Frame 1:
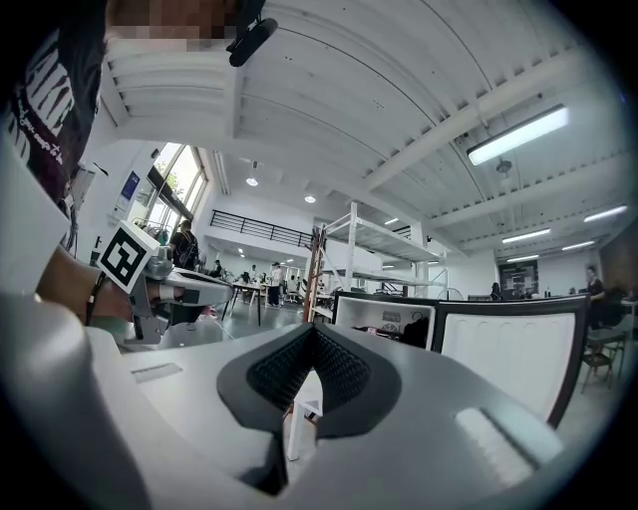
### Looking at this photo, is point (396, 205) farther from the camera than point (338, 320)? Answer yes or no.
Yes.

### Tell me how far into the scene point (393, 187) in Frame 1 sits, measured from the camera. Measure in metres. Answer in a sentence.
Point (393, 187) in Frame 1 appears at a camera distance of 2.18 meters.

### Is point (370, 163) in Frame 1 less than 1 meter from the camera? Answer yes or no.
No.

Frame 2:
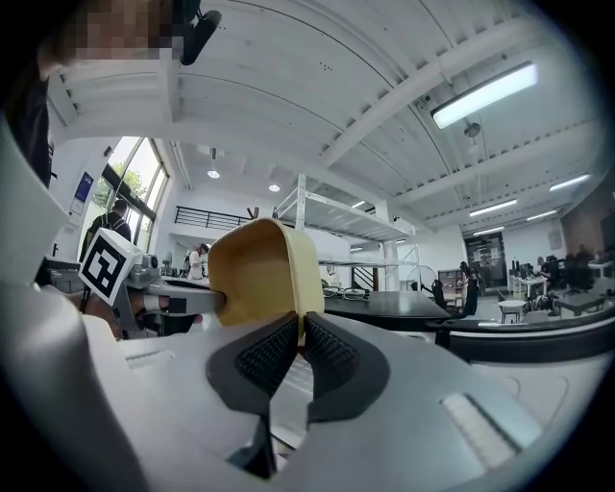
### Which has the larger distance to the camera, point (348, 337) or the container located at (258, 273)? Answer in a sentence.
In this photo, of point (348, 337) and the container located at (258, 273), the more distant one is the container located at (258, 273).

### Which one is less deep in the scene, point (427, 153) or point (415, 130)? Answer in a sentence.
For point (427, 153) versus point (415, 130), closer to the camera is point (415, 130).

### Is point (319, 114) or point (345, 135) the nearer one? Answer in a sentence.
Between point (345, 135) and point (319, 114), the nearer to the camera turns out to be point (319, 114).

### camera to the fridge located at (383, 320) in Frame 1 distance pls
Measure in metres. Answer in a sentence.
Seen from the camera, the fridge located at (383, 320) in Frame 1 lies at a depth of 0.67 meters.

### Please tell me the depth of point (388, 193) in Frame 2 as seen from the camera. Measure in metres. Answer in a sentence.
Point (388, 193) in Frame 2 appears at a camera distance of 2.63 meters.

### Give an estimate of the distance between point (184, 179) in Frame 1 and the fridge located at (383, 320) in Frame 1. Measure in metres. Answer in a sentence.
Measured point to point, point (184, 179) in Frame 1 and the fridge located at (383, 320) in Frame 1 are 6.41 meters apart.

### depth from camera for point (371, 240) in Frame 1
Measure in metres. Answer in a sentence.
Point (371, 240) in Frame 1 appears at a camera distance of 1.74 meters.

